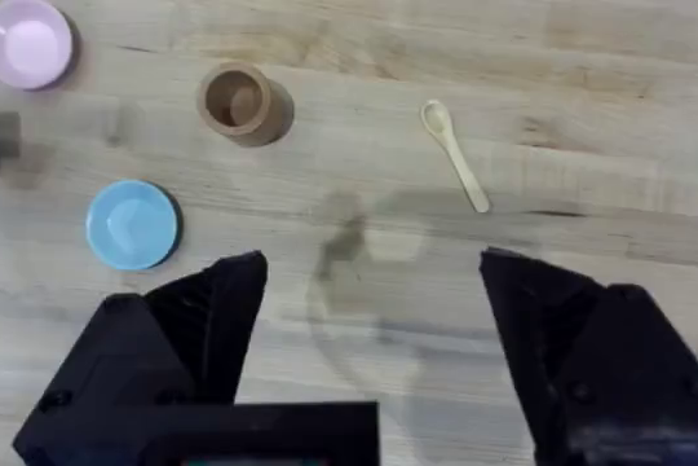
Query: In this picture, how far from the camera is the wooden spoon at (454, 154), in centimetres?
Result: Maybe 42.4 centimetres.
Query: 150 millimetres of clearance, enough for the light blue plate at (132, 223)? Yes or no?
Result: yes
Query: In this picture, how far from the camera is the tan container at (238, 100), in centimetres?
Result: It's roughly 40.9 centimetres from the lens.
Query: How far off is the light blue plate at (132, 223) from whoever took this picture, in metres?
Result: Roughly 0.418 metres from the viewpoint.
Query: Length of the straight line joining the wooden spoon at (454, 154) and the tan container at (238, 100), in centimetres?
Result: Roughly 19.5 centimetres in a straight line.
